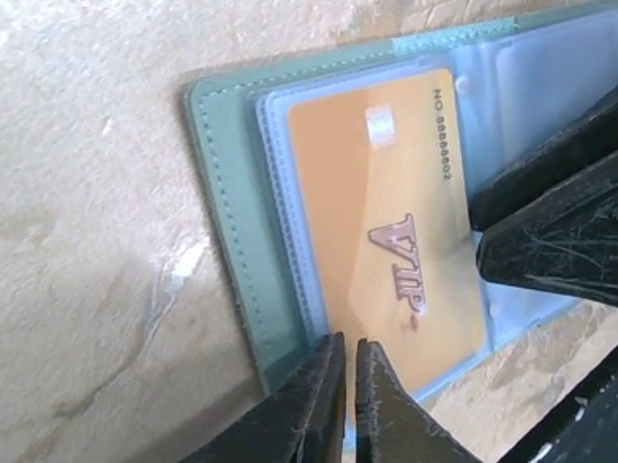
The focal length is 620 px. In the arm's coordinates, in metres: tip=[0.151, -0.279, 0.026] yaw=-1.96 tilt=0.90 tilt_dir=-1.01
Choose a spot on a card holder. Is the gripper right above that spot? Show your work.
Card holder: at (234, 207)
Spot straight below the gripper: (313, 335)
Error right in the image ~ -0.023 m
Error up in the image ~ 0.035 m
Image right, in the arm's axes = (cos(yaw), sin(yaw)) = (cos(-1.96), sin(-1.96)) = (-0.379, -0.925)
Image up, in the arm's axes = (-sin(yaw), cos(yaw)) = (0.925, -0.379)
Move = error right * image right + error up * image up = -0.023 * (-0.379, -0.925) + 0.035 * (0.925, -0.379) = (0.041, 0.008) m
Goal = tip + move = (0.151, -0.279) + (0.041, 0.008) = (0.192, -0.271) m
Length of the move = sqrt(0.041**2 + 0.008**2) = 0.042 m
Lined up (within 0.02 m)? 0.042 >= 0.02, so no
